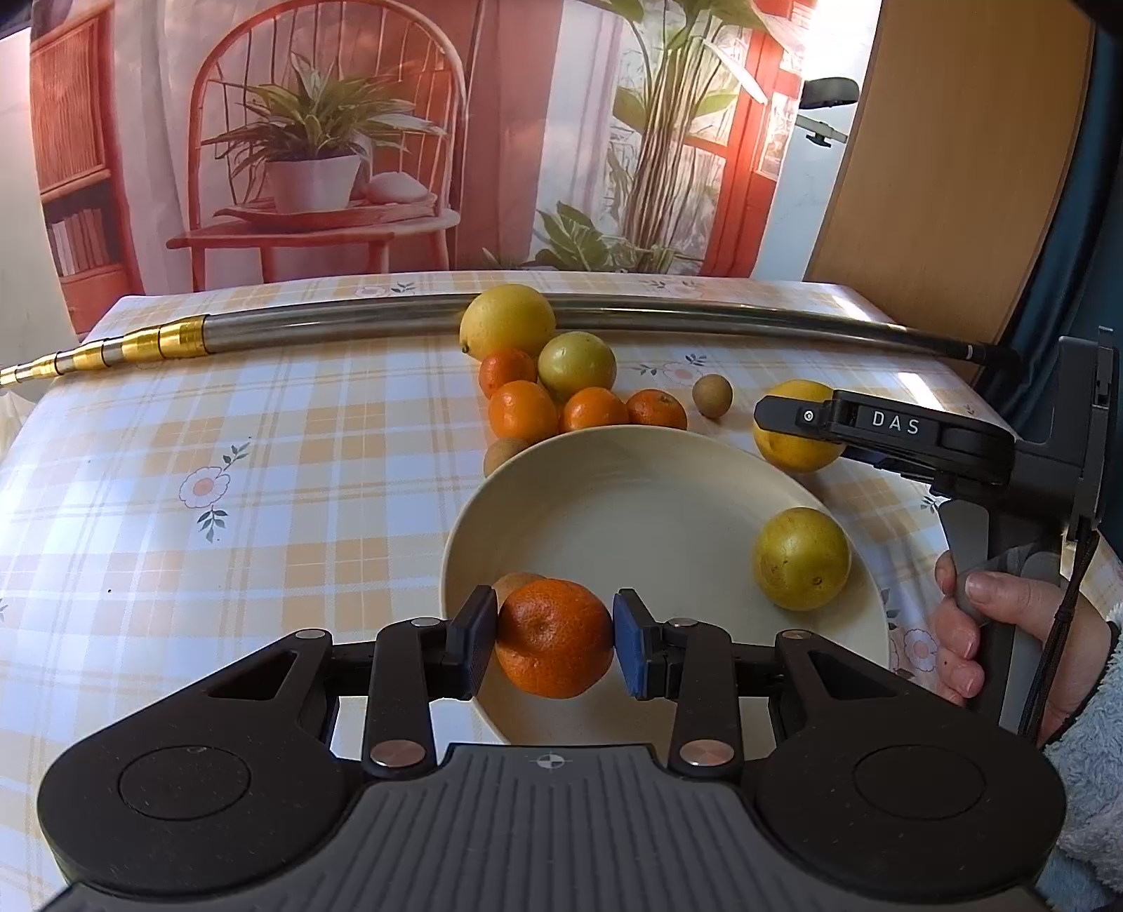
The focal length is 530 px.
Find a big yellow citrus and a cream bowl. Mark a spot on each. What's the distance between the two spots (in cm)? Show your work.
Big yellow citrus: at (505, 322), depth ≈ 31.0 cm
Cream bowl: at (631, 436), depth ≈ 26.7 cm
Offset across the image ≈ 10.0 cm
Depth offset = 31.0 − 26.7 = 4.3 cm
Straight-line distance = √(offset across the image² + depth offset²) = √(10.0² + 4.3²) = 10.9 cm
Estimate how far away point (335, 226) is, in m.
0.659
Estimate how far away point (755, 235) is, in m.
0.763
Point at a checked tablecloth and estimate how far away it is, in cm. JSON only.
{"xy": [246, 456], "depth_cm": 25.8}
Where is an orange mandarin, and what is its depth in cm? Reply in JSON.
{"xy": [556, 648], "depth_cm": 13.2}
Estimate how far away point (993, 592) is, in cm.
16.0
